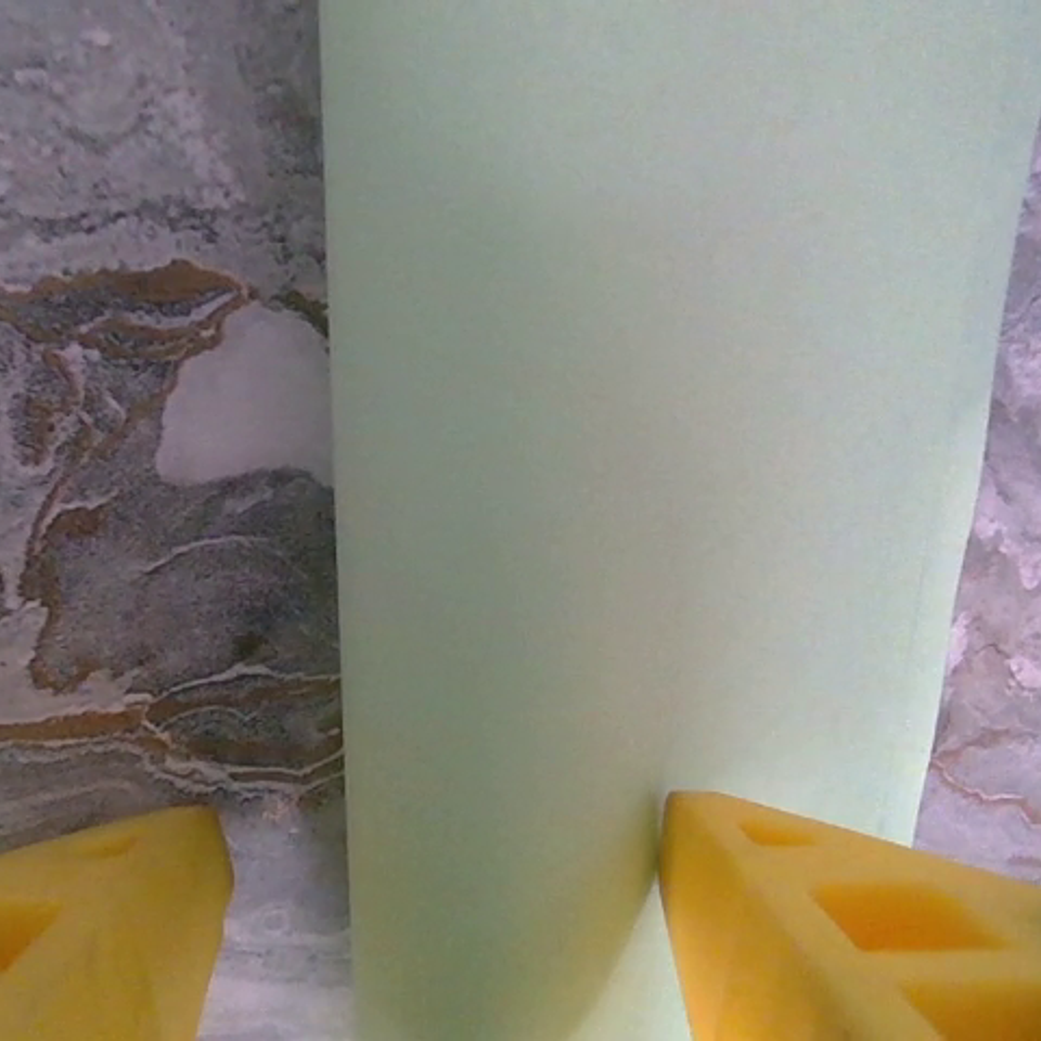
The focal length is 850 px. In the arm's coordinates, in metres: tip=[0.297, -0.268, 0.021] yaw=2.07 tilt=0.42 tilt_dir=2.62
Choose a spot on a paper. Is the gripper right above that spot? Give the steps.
Paper: pixel (647, 434)
Spot straight below the gripper: (414, 817)
Error right in the image ~ 0.028 m
Error up in the image ~ 0.043 m
Image right, in the arm's axes = (cos(yaw), sin(yaw)) = (cos(2.07), sin(2.07)) = (-0.479, 0.878)
Image up, in the arm's axes = (-sin(yaw), cos(yaw)) = (-0.878, -0.479)
Move = error right * image right + error up * image up = 0.028 * (-0.479, 0.878) + 0.043 * (-0.878, -0.479) = (-0.051, 0.004) m
Target = tip + move = (0.297, -0.268) + (-0.051, 0.004) = (0.246, -0.264) m
Length of the move = sqrt((-0.051)**2 + 0.004**2) = 0.051 m
Lined up (within 0.02 m)? 0.051 >= 0.02, so no
